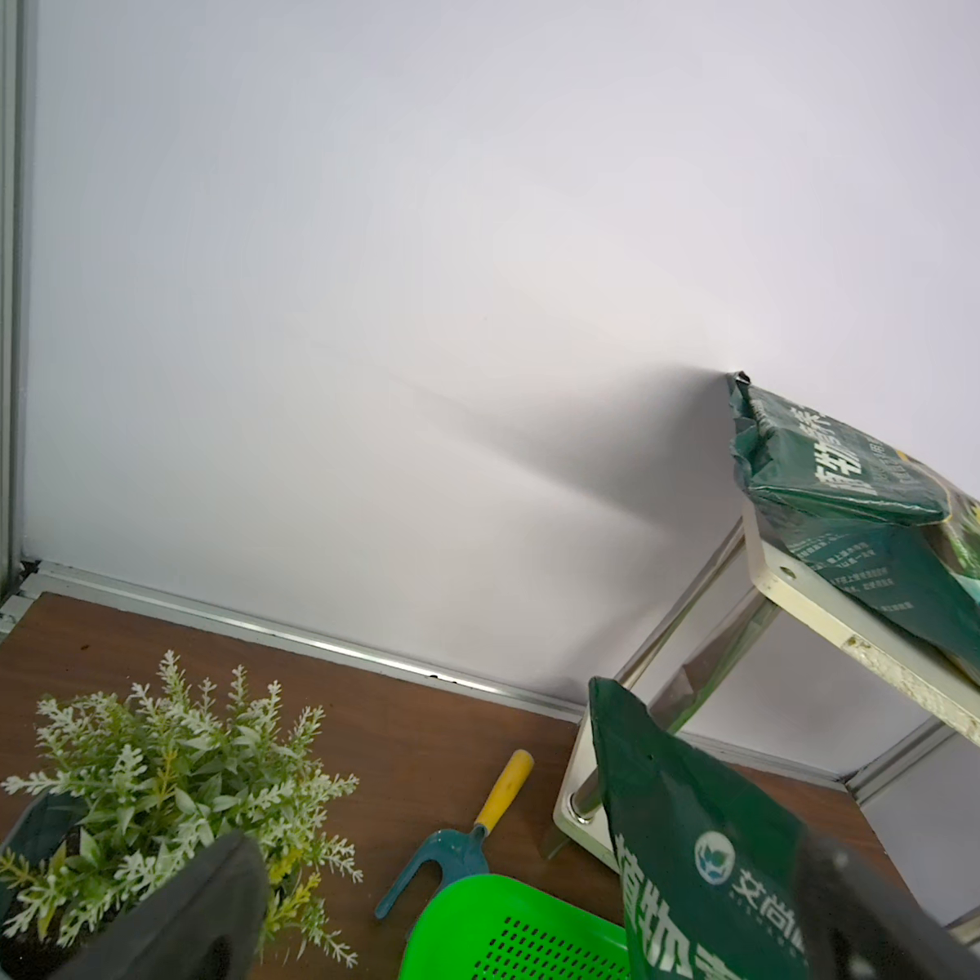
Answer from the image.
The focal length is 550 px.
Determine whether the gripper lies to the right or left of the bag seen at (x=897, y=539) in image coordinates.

left

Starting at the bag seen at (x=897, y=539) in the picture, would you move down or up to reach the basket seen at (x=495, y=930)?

down

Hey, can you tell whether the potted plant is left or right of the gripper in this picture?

left

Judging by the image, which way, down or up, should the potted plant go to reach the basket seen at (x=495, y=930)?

down

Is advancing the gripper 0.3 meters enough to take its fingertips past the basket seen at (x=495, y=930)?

yes

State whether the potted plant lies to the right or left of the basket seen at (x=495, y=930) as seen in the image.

left

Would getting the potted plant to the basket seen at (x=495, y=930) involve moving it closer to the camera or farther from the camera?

farther

